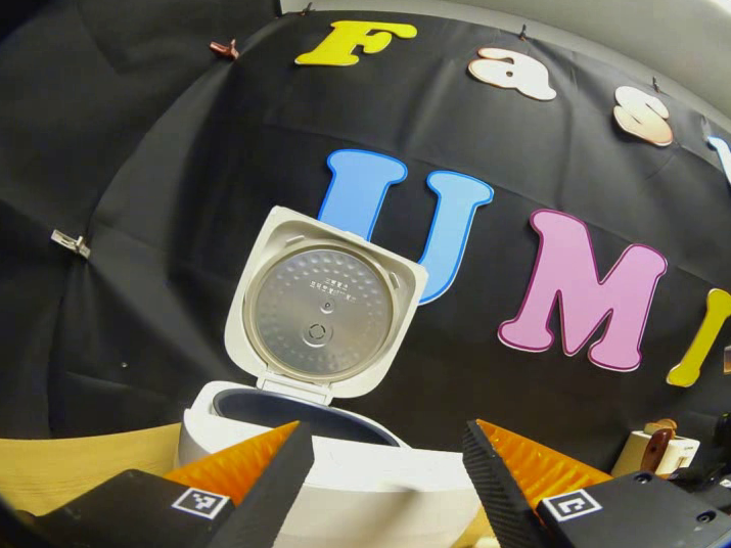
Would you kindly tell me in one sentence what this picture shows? A gripper with orange-faced fingers is in front of an open white rice cooker, with colourful letters on a black sheet behind it.
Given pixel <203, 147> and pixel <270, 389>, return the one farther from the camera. Pixel <203, 147>.
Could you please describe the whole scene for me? A white appliance that looks like a rice cooker stands with its lid open on a light wooden surface, with a gripper's black and orange fingers in the foreground. Behind it hangs a black sheet decorated with large colourful letters, including a blue U and a pink M. A small white and brown object is partly visible at the lower right.
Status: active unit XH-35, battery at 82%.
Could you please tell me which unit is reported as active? XH-35
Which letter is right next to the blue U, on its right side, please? A pink M
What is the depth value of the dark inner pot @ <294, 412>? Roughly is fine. About 36 centimeters.
